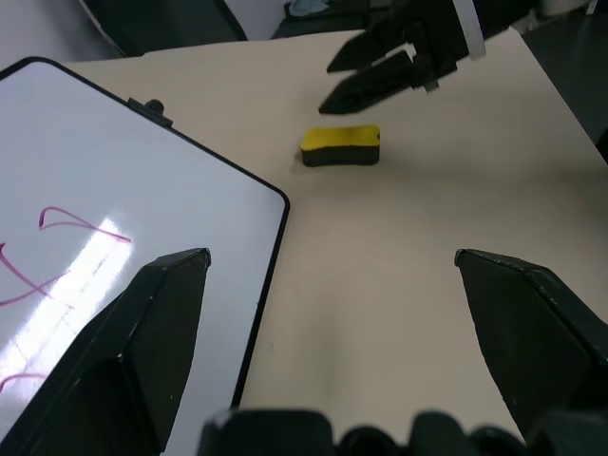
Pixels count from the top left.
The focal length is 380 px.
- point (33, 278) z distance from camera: 16.9 centimetres.
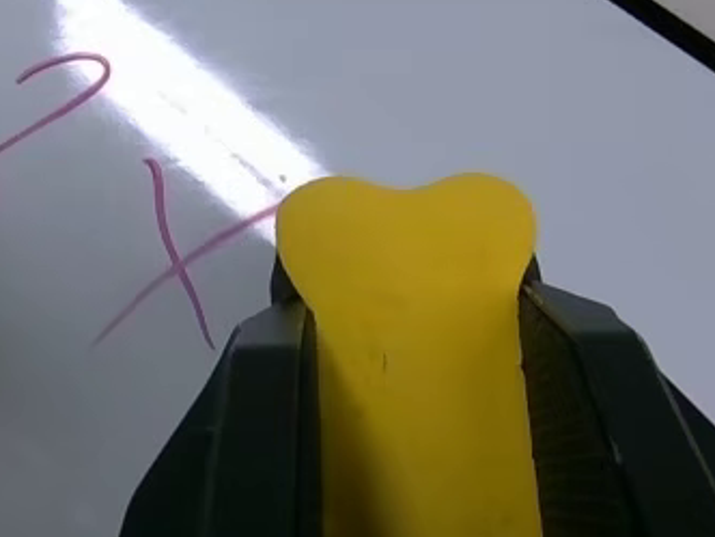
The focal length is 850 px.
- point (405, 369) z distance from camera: 9.4 centimetres.
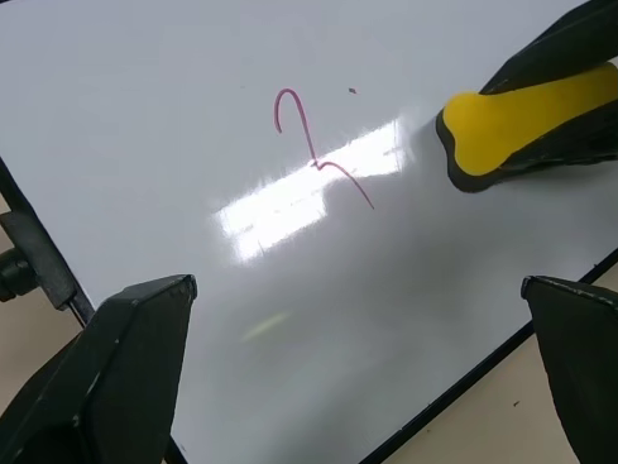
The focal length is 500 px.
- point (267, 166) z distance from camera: 17.2 centimetres.
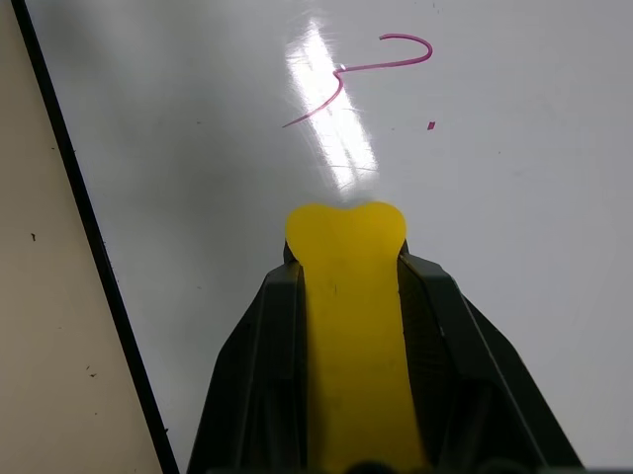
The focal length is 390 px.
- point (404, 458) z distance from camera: 7.4 centimetres.
